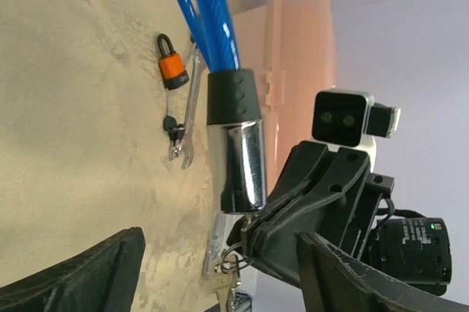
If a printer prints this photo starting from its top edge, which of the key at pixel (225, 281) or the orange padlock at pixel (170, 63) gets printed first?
The orange padlock.
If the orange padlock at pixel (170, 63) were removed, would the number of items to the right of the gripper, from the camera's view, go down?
No.
